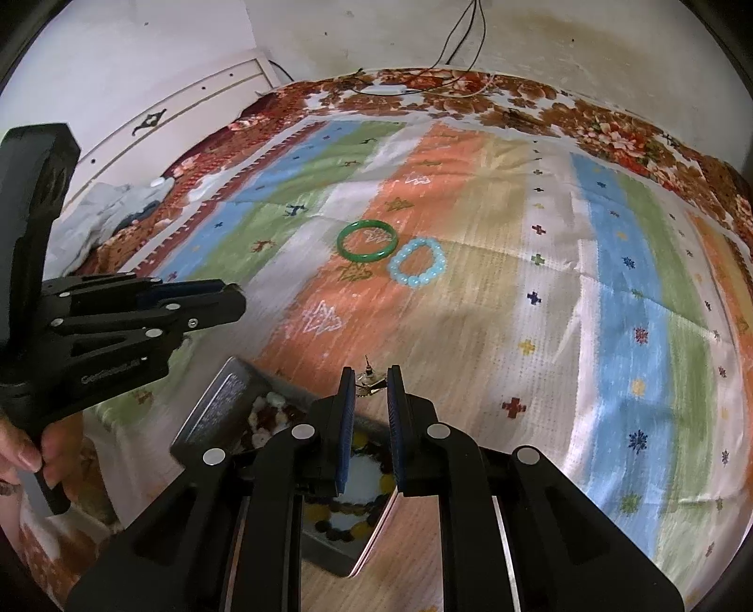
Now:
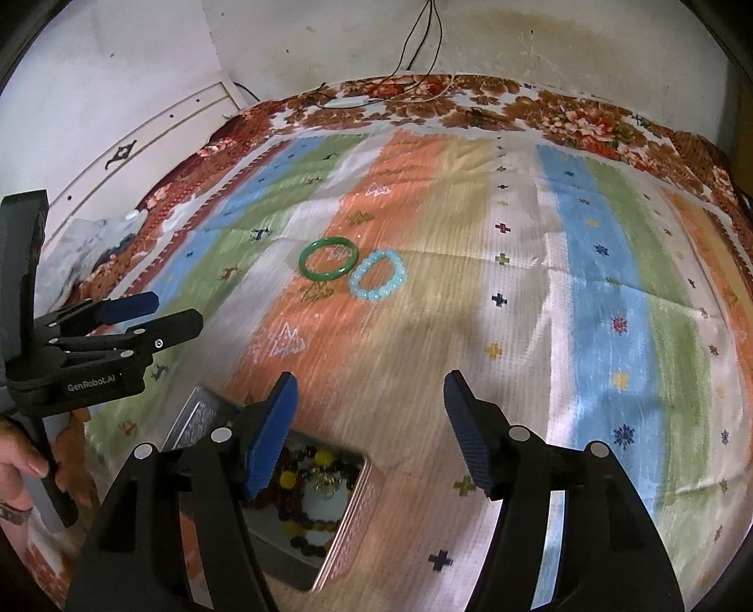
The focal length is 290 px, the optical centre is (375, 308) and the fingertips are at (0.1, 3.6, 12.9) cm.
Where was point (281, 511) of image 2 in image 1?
[307, 493]
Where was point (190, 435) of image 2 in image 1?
[217, 407]
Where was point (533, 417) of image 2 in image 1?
[560, 413]
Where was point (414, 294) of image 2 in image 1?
[453, 284]
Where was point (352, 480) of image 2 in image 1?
[385, 464]
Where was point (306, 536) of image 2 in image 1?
[330, 520]
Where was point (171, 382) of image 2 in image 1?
[194, 352]
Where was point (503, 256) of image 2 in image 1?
[539, 257]
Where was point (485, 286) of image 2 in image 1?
[521, 284]
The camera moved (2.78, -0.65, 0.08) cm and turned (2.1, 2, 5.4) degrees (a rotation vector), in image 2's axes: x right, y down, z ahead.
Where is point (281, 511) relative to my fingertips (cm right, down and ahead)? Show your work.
Match in image 1: (307, 493)
Lens distortion: too large to triangulate
Depth ~ 17.3 cm
Right of the camera ~ -7.2 cm
Down from the camera ~ 15.5 cm
From the fingertips = (right, down, depth) - fingertips = (-7.2, 15.5, 17.3) - (0.1, 3.6, 12.9) = (-7.3, 11.9, 4.4) cm
Between the fingers? no
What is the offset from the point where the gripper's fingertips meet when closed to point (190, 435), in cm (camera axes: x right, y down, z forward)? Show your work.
Match in image 1: (217, 407)
Lens distortion: too large to triangulate
Depth ~ 17.1 cm
Right of the camera ~ -14.0 cm
Down from the camera ~ 9.6 cm
From the fingertips = (right, down, depth) - fingertips = (-14.0, 9.6, 17.1) - (0.1, 3.6, 12.9) = (-14.1, 6.0, 4.2) cm
Between the fingers? no
